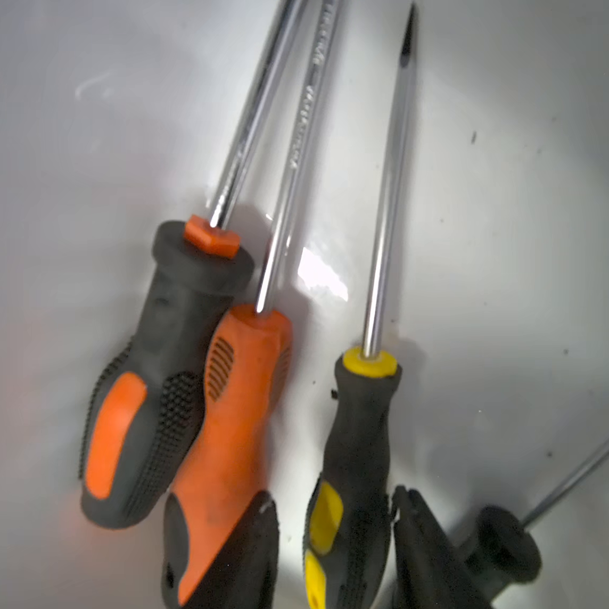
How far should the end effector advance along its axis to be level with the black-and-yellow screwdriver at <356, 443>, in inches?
Around 0.5 in
